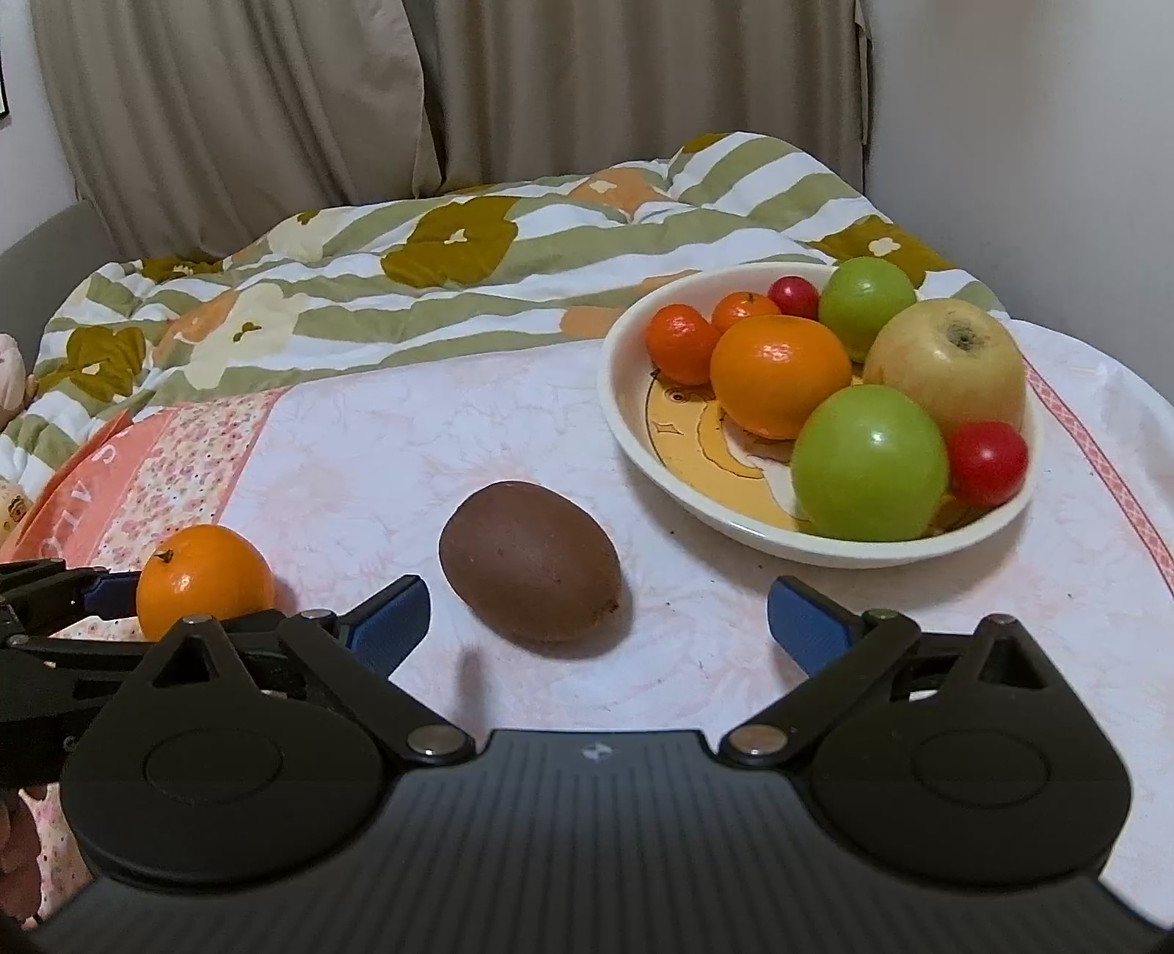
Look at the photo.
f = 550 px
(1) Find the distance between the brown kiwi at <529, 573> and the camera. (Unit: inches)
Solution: 6.3 inches
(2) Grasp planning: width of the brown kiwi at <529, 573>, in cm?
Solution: 6.7 centimetres
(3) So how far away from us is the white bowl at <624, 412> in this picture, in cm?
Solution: 21.2 centimetres
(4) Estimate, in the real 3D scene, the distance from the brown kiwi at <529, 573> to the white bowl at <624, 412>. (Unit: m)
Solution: 0.079 metres
